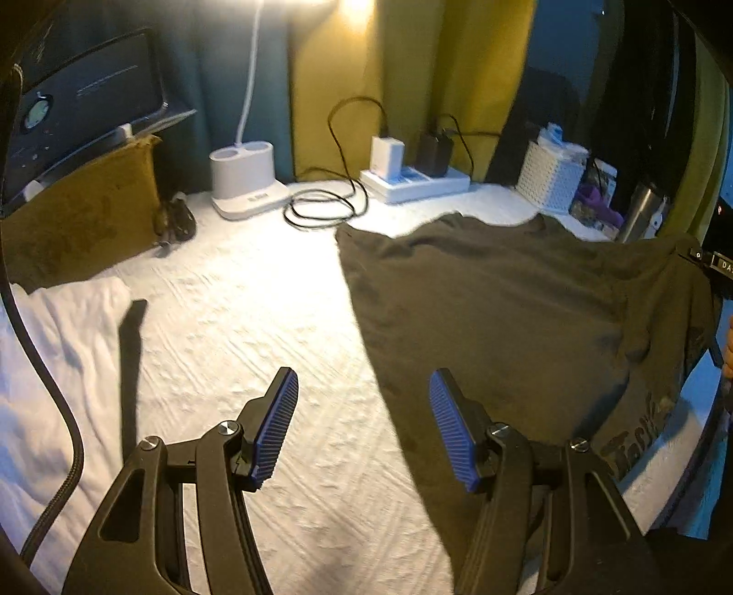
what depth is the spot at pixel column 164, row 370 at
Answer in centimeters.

That's 16.8 cm.

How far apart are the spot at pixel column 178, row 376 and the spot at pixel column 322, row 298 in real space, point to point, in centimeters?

approx 13.5 cm

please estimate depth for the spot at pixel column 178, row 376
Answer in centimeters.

Roughly 16.8 cm from the viewpoint.

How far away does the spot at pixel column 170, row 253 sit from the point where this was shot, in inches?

10.1 in from the camera.

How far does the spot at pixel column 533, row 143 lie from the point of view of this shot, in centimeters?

Somewhere near 39.4 cm.

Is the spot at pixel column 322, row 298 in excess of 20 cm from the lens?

Yes

